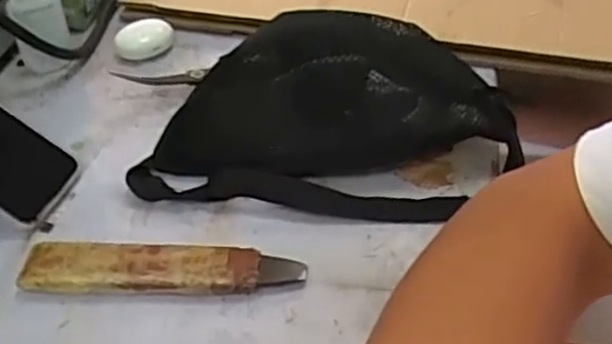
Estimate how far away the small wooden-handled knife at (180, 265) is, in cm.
47.4
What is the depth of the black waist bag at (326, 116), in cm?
53.3
